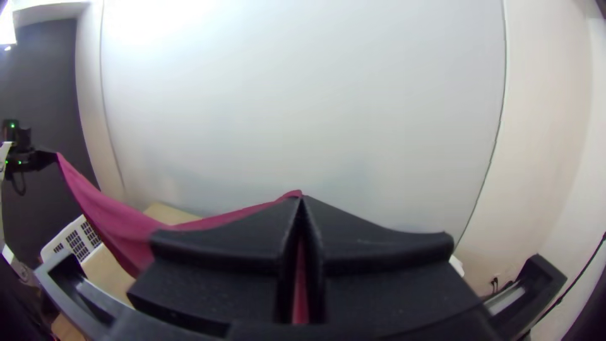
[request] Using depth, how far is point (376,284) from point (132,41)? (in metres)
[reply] Straight line: 1.157 metres.
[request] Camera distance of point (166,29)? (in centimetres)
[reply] Roughly 64.4 centimetres.
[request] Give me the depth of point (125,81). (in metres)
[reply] 0.759 metres, roughly.
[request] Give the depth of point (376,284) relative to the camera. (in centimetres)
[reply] I'd say 3.5 centimetres.
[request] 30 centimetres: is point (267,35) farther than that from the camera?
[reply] Yes
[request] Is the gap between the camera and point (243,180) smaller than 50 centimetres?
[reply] No
